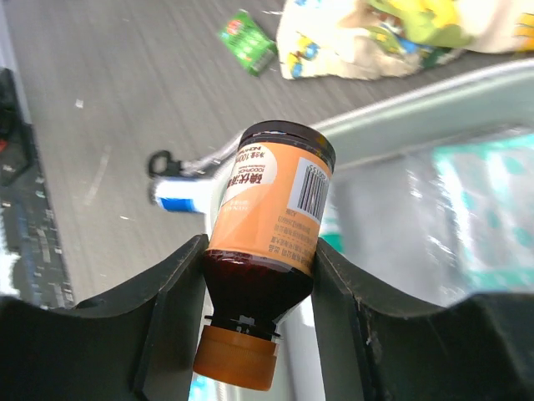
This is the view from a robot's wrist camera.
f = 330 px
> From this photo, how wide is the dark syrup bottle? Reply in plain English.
4.0 cm, roughly.
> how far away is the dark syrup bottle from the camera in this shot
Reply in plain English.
That's 12.1 cm.
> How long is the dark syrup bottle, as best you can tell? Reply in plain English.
Probably 10.1 cm.
